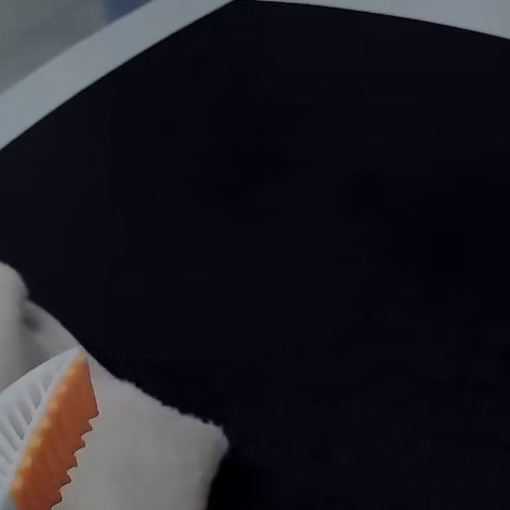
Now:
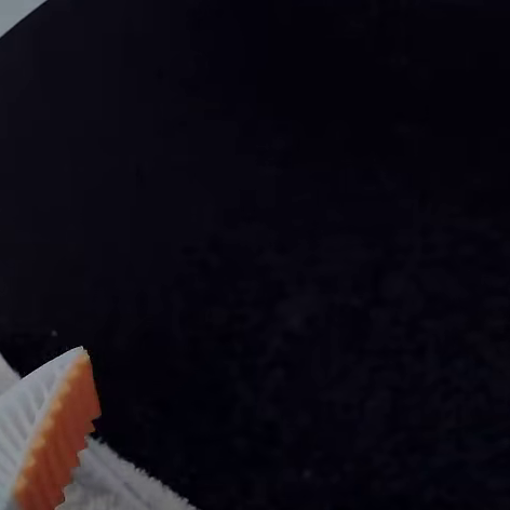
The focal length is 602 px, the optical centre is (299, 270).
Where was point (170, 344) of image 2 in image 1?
[176, 344]
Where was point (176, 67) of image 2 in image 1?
[176, 174]
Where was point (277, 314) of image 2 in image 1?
[242, 328]
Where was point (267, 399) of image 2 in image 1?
[235, 373]
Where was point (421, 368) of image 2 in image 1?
[326, 357]
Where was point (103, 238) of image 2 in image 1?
[130, 284]
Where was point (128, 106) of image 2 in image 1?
[142, 199]
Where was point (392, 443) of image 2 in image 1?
[307, 395]
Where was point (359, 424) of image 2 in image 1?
[288, 385]
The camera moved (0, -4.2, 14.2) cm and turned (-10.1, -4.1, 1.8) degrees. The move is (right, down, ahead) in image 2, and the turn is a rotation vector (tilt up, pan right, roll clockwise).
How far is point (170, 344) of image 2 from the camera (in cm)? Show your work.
Same point in image 1: (176, 344)
Lens distortion: small
Without the rotation = (176, 344) rotated by (10.1, 4.1, -1.8) degrees = (222, 240)
Disparity in y = 240 - 344 = -104 px
Pixels from centre = 240 - 270 = -30 px
Depth = (focal length × move down - pixels from centre × move ahead) / disparity = (602 × (-4.2) - (-30) × 14.2) / (-104) = (-2528.4 - (-426)) / (-104) = -2102.4 / (-104) = 20.2 cm
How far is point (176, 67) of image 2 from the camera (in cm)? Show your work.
Same point in image 1: (176, 174)
Lens distortion: too large to triangulate
Estimated depth ≈ 31.5 cm
